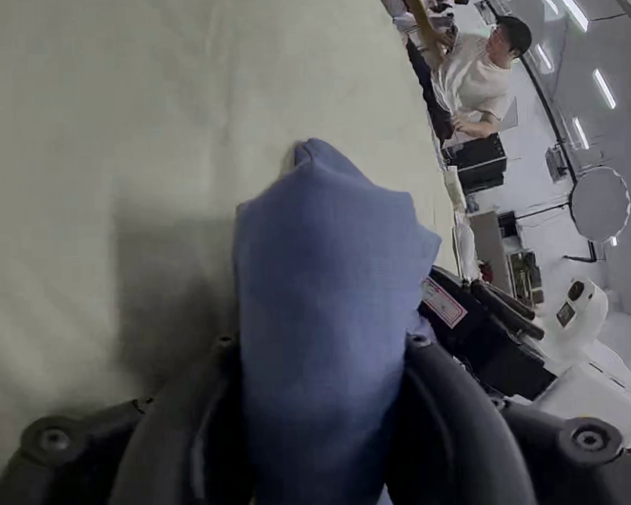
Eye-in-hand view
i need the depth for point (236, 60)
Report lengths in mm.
117 mm
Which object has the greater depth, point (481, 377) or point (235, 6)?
Point (481, 377)
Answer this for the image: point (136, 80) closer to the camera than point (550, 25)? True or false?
True
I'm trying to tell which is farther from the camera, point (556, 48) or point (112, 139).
Point (556, 48)
